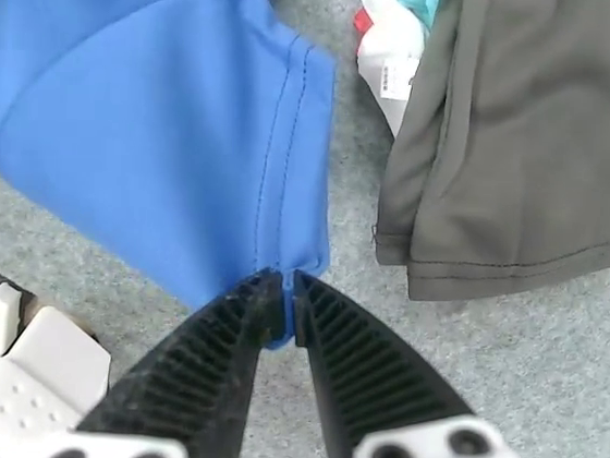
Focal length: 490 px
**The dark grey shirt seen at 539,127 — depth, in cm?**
The dark grey shirt seen at 539,127 sits about 16.9 centimetres away.

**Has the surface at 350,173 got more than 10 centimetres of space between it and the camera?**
Yes

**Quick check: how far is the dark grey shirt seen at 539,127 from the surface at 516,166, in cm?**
About 1.5 centimetres, straight-line.

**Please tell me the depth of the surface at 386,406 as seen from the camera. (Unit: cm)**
I'd say 8.8 centimetres.

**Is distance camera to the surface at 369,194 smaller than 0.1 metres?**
No

